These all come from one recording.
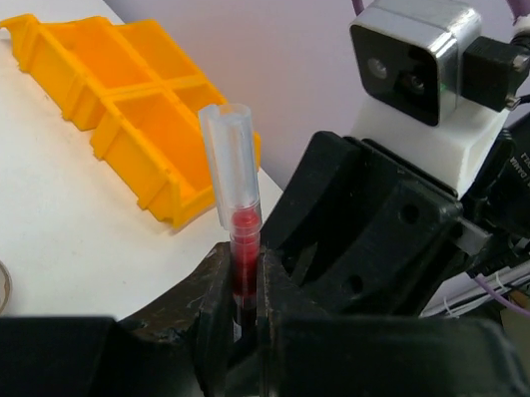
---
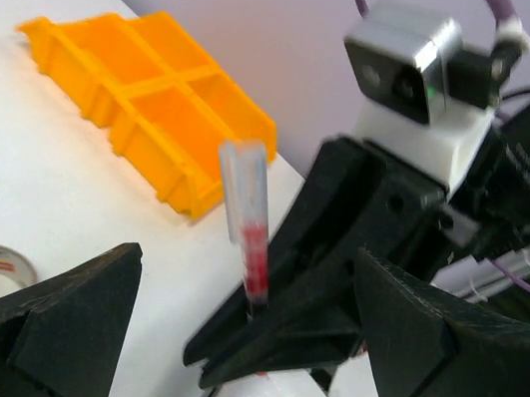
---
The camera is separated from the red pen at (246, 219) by 13 cm.
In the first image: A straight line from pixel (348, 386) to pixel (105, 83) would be 66 cm long.
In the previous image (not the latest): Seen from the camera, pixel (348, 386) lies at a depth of 3 cm.
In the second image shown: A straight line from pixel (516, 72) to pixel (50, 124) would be 67 cm long.
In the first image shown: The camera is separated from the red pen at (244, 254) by 13 cm.
